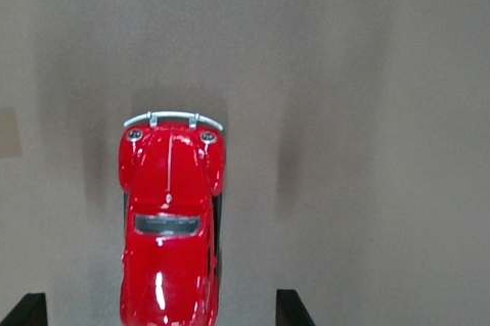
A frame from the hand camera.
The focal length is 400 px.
[request] What is the fingertip distance to the toy at <172, 158>? No need to be exact.
[reply] About 0.06 m
